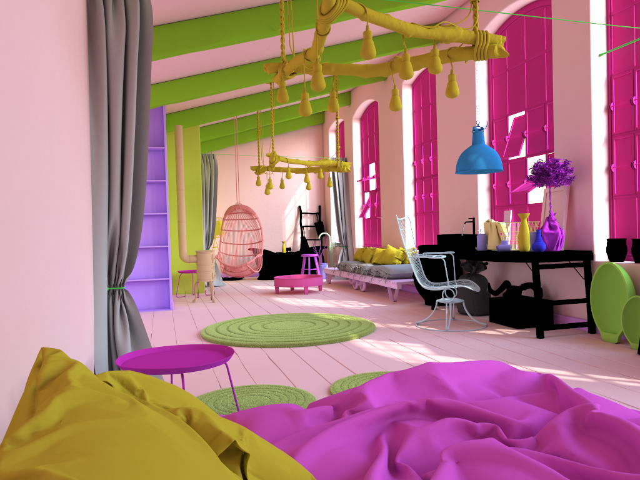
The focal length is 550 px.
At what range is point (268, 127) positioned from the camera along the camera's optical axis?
13669 mm

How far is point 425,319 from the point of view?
6181 millimetres

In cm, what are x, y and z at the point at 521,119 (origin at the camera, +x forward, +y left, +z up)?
(693, -252, 158)

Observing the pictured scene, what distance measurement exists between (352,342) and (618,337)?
7.78 ft

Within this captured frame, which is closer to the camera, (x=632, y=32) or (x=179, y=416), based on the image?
(x=179, y=416)

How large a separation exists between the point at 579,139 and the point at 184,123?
6122mm

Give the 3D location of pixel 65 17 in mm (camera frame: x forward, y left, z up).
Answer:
(2611, 1200, 1080)

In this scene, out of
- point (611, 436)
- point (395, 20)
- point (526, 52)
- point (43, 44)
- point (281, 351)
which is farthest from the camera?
point (526, 52)

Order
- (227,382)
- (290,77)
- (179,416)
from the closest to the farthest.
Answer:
(179,416)
(227,382)
(290,77)

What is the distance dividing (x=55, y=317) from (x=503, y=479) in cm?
167

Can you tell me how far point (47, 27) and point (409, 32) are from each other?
2346 mm

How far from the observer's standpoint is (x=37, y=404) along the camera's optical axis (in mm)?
1016

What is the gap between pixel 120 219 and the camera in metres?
3.51

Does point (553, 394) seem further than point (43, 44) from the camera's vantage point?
Yes

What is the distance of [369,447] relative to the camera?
5.91 ft

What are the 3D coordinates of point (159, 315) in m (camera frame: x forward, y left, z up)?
(7.47, 2.16, -0.94)

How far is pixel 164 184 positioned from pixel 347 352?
453cm

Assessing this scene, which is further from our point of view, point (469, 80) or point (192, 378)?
point (469, 80)

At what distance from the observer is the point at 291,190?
14.0 meters

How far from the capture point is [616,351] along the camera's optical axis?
4640mm

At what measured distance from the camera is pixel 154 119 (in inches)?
320

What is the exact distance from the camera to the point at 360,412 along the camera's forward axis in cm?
198

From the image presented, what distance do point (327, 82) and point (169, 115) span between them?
9.22 ft
